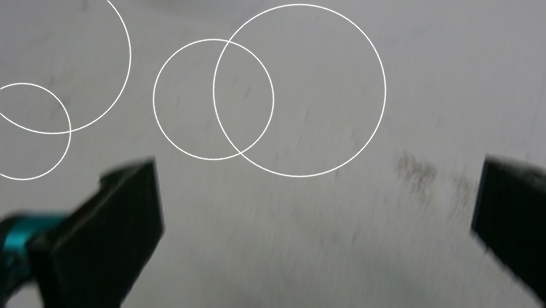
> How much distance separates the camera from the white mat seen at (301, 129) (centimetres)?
17.8
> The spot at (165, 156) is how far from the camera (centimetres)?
17.9
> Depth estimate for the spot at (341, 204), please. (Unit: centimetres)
14.6
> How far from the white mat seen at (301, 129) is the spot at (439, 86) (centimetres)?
8.2
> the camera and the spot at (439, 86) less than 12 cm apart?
No.
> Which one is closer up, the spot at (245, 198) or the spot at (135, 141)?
spot at (245, 198)
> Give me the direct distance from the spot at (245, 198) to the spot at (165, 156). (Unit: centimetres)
5.5
